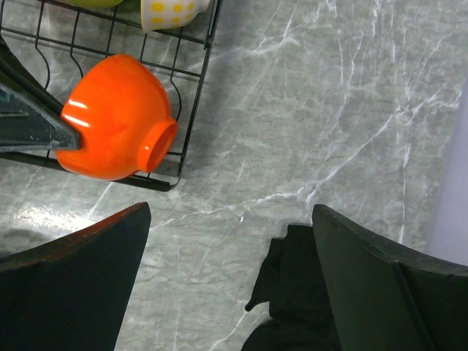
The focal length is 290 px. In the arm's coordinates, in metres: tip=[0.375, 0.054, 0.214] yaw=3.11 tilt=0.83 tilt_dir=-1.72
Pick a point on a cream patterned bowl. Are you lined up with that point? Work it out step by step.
Cream patterned bowl: pixel (159, 14)
Spot straight below the gripper: (217, 180)
Offset right in the image ≈ -0.050 m
Offset up in the image ≈ 0.149 m
Image right, in the arm's axes = (cos(yaw), sin(yaw)) = (cos(3.11), sin(3.11)) = (-1.000, 0.032)
Image up, in the arm's axes = (-sin(yaw), cos(yaw)) = (-0.032, -1.000)
Move = offset right × image right + offset up × image up = -0.050 × (-1.000, 0.032) + 0.149 × (-0.032, -1.000) = (0.045, -0.151) m
Goal = tip + move = (0.375, 0.054) + (0.045, -0.151) = (0.420, -0.097) m
Length of the move = √(0.045² + (-0.151)²) = 0.158 m
Lined up (within 0.02 m)? 0.158 ≥ 0.02, so no
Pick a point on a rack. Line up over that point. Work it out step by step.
Rack: pixel (163, 50)
Spot straight below the gripper: (217, 180)
Offset right in the image ≈ -0.061 m
Offset up in the image ≈ 0.152 m
Image right, in the arm's axes = (cos(yaw), sin(yaw)) = (cos(3.11), sin(3.11)) = (-1.000, 0.032)
Image up, in the arm's axes = (-sin(yaw), cos(yaw)) = (-0.032, -1.000)
Move = offset right × image right + offset up × image up = -0.061 × (-1.000, 0.032) + 0.152 × (-0.032, -1.000) = (0.056, -0.154) m
Goal = tip + move = (0.375, 0.054) + (0.056, -0.154) = (0.431, -0.100) m
Length of the move = √(0.056² + (-0.154)²) = 0.164 m
Lined up before the move (within 0.02 m)? 0.164 ≥ 0.02, so no
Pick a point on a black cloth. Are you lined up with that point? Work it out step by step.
Black cloth: pixel (289, 281)
Spot straight below the gripper: (217, 180)
Offset right in the image ≈ 0.084 m
Offset up in the image ≈ -0.118 m
Image right, in the arm's axes = (cos(yaw), sin(yaw)) = (cos(3.11), sin(3.11)) = (-1.000, 0.032)
Image up, in the arm's axes = (-sin(yaw), cos(yaw)) = (-0.032, -1.000)
Move = offset right × image right + offset up × image up = 0.084 × (-1.000, 0.032) + (-0.118) × (-0.032, -1.000) = (-0.080, 0.121) m
Goal = tip + move = (0.375, 0.054) + (-0.080, 0.121) = (0.295, 0.175) m
Length of the move = √((-0.080)² + 0.121²) = 0.145 m
Lined up (within 0.02 m)? 0.145 ≥ 0.02, so no
